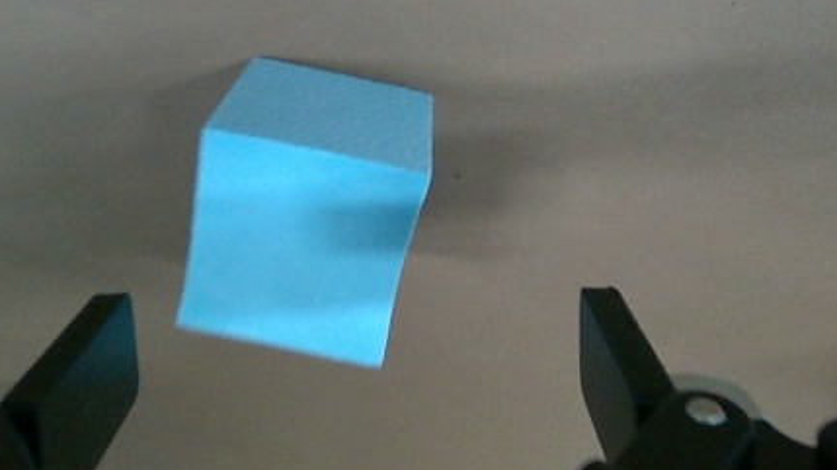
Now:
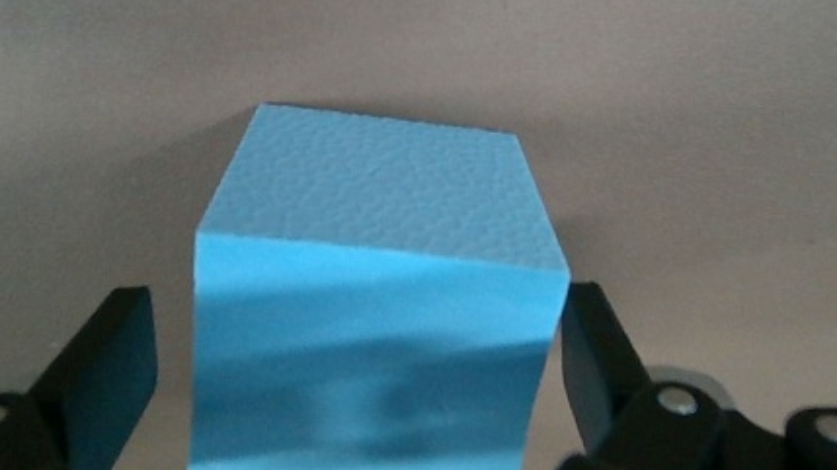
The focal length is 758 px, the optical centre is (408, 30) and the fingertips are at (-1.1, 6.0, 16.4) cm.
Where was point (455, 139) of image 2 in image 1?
[387, 93]
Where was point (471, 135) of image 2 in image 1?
[399, 91]
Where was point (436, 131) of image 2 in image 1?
[375, 86]
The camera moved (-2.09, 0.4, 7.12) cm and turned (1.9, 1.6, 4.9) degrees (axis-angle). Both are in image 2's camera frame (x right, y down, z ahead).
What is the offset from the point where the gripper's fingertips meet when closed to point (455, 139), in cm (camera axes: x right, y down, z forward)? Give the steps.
In image 1: (387, 93)
Lens distortion: small
Without the rotation = (387, 93) rotated by (-1.9, -1.6, -4.9) degrees = (372, 121)
Disparity in x = 372 - 455 = -83 px
Pixels from centre = 372 - 408 = -36 px
Depth = (focal length * move right - pixels from centre * move ahead) / disparity = (758 * (-2.09) - (-36) * 7.12) / (-83) = (-1584.22 - (-256.32)) / (-83) = -1327.9 / (-83) = 16.0 cm
Right of the camera = (x - centre x) * depth / focal length = (455 - 408) * 16.0 / 758 = 1.0 cm
Down from the camera = (y - centre y) * depth / focal length = (139 - 30) * 16.0 / 758 = 2.3 cm
Offset = (right, down, depth) - fingertips = (1.0, 2.3, 16.0) - (-1.1, 6.0, 16.4) = (2.1, -3.7, -0.4) cm
Between the fingers? no
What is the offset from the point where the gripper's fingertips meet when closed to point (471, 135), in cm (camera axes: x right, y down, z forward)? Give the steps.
In image 1: (399, 91)
Lens distortion: small
Without the rotation = (399, 91) rotated by (-1.9, -1.6, -4.9) degrees = (384, 118)
Disparity in x = 384 - 471 = -87 px
Pixels from centre = 384 - 408 = -24 px
Depth = (focal length * move right - pixels from centre * move ahead) / disparity = (758 * (-2.09) - (-24) * 7.12) / (-87) = (-1584.22 - (-170.88)) / (-87) = -1413.34 / (-87) = 16.2 cm
Right of the camera = (x - centre x) * depth / focal length = (471 - 408) * 16.2 / 758 = 1.3 cm
Down from the camera = (y - centre y) * depth / focal length = (135 - 30) * 16.2 / 758 = 2.2 cm
Offset = (right, down, depth) - fingertips = (1.3, 2.2, 16.2) - (-1.1, 6.0, 16.4) = (2.4, -3.8, -0.2) cm
Between the fingers? no
